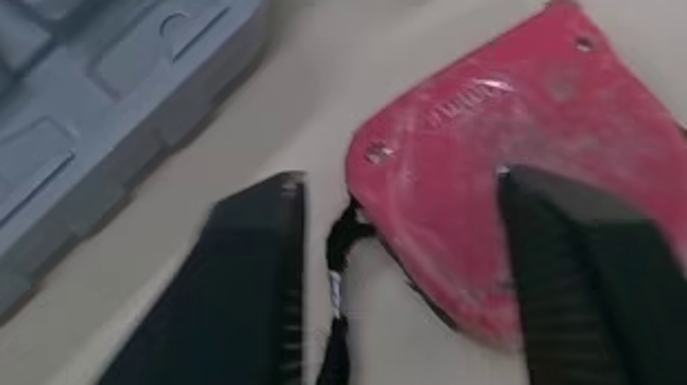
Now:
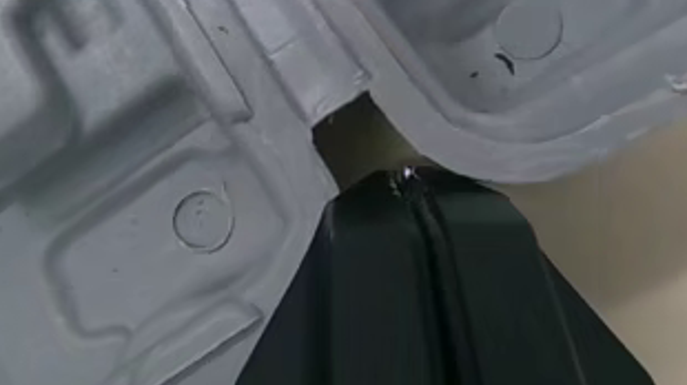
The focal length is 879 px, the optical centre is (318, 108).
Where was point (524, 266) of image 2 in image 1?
on the gripper
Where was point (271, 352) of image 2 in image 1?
on the gripper
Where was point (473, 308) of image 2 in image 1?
on the gripper
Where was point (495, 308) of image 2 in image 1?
on the gripper
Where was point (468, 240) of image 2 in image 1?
on the gripper
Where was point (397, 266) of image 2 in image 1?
on the gripper
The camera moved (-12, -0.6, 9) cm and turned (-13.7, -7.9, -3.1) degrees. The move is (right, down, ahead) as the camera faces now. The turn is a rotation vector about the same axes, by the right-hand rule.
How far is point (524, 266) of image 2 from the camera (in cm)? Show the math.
In image 1: it moves with the camera, so can't triangulate
Depth ≈ 7.6 cm
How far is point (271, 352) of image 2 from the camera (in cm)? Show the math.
In image 1: it moves with the camera, so can't triangulate
Depth ≈ 7.2 cm
